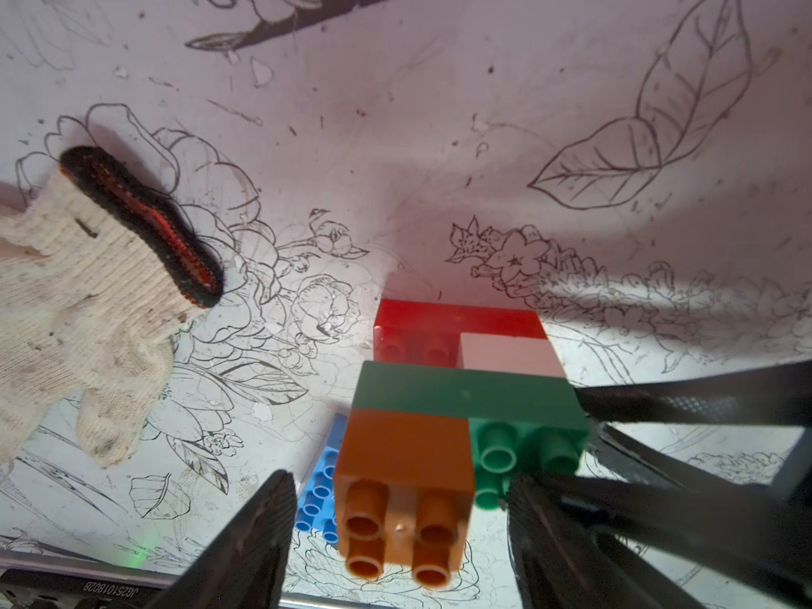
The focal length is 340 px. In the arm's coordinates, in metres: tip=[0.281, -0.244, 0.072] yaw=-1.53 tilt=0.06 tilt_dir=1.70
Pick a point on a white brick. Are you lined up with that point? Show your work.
White brick: at (507, 354)
Going straight down, the gripper lands at: (405, 492)
Gap right in the picture ≈ 0.032 m
Gap up in the picture ≈ 0.023 m
Picture right, in the arm's axes = (cos(yaw), sin(yaw)) = (cos(-1.53), sin(-1.53)) = (0.041, -0.999)
Picture up, in the arm's axes = (-sin(yaw), cos(yaw)) = (0.999, 0.041)
Move = gap right * picture right + gap up * picture up = 0.032 * (0.041, -0.999) + 0.023 * (0.999, 0.041) = (0.024, -0.031) m
New position = tip + move = (0.281, -0.244) + (0.024, -0.031) = (0.305, -0.275) m
Distance to move = sqrt(0.024^2 + (-0.031)^2) = 0.039 m
Lined up (within 0.02 m)? 0.039 >= 0.02, so no
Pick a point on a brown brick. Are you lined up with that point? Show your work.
Brown brick: at (403, 458)
Going straight down, the gripper lands at: (405, 492)
Gap right in the picture ≈ 0.000 m
Gap up in the picture ≈ 0.022 m
Picture right, in the arm's axes = (cos(yaw), sin(yaw)) = (cos(-1.53), sin(-1.53)) = (0.041, -0.999)
Picture up, in the arm's axes = (-sin(yaw), cos(yaw)) = (0.999, 0.041)
Move = gap right * picture right + gap up * picture up = 0.000 * (0.041, -0.999) + 0.022 * (0.999, 0.041) = (0.022, 0.001) m
New position = tip + move = (0.281, -0.244) + (0.022, 0.001) = (0.303, -0.243) m
Distance to move = sqrt(0.022^2 + 0.001^2) = 0.022 m
Lined up (within 0.02 m)? 0.022 >= 0.02, so no
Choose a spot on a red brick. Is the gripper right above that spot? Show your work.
Red brick: at (455, 321)
Going straight down, the gripper lands at: (405, 492)
Gap right in the picture ≈ 0.016 m
Gap up in the picture ≈ 0.022 m
Picture right, in the arm's axes = (cos(yaw), sin(yaw)) = (cos(-1.53), sin(-1.53)) = (0.041, -0.999)
Picture up, in the arm's axes = (-sin(yaw), cos(yaw)) = (0.999, 0.041)
Move = gap right * picture right + gap up * picture up = 0.016 * (0.041, -0.999) + 0.022 * (0.999, 0.041) = (0.023, -0.015) m
New position = tip + move = (0.281, -0.244) + (0.023, -0.015) = (0.304, -0.259) m
Distance to move = sqrt(0.023^2 + (-0.015)^2) = 0.027 m
Lined up (within 0.02 m)? 0.027 >= 0.02, so no
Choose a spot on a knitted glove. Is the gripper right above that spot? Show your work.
Knitted glove: at (55, 296)
Going straight down, the gripper lands at: (405, 492)
Gap right in the picture ≈ -0.149 m
Gap up in the picture ≈ 0.025 m
Picture right, in the arm's axes = (cos(yaw), sin(yaw)) = (cos(-1.53), sin(-1.53)) = (0.041, -0.999)
Picture up, in the arm's axes = (-sin(yaw), cos(yaw)) = (0.999, 0.041)
Move = gap right * picture right + gap up * picture up = -0.149 * (0.041, -0.999) + 0.025 * (0.999, 0.041) = (0.019, 0.150) m
New position = tip + move = (0.281, -0.244) + (0.019, 0.150) = (0.300, -0.094) m
Distance to move = sqrt(0.019^2 + 0.150^2) = 0.151 m
Lined up (within 0.02 m)? 0.151 >= 0.02, so no
